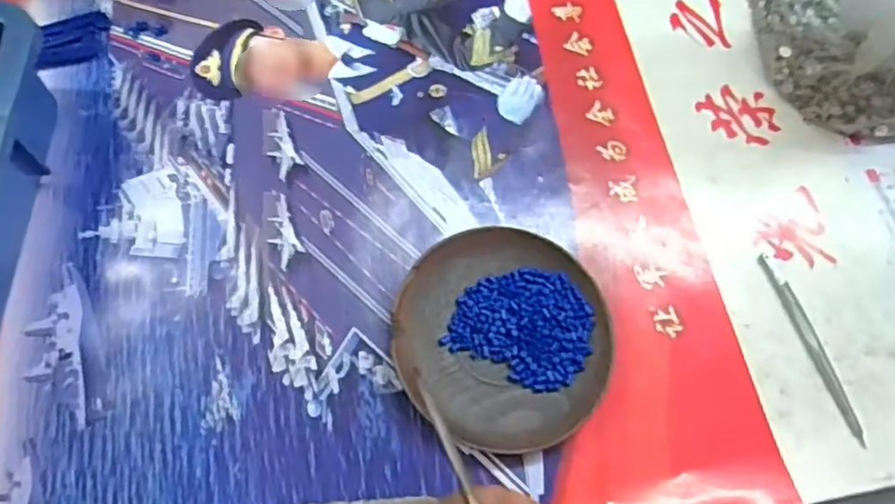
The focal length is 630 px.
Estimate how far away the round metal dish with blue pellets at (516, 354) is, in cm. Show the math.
Edge pixels: (502, 225), (502, 455)
Physical size across the view ~ 12.5 cm
Size in pixels = 455 - 225 = 230 px
Depth = focal length * physical size / size in pixels = 630 * 12.5 / 230 = 34.2 cm
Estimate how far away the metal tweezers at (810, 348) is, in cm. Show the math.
Edge pixels: (763, 253), (866, 446)
Physical size across the view ~ 12.3 cm
Size in pixels = sqrt((866 - 763)**2 + (446 - 253)**2) = 219 px
Depth = focal length * physical size / size in pixels = 630 * 12.3 / 219 = 35.4 cm
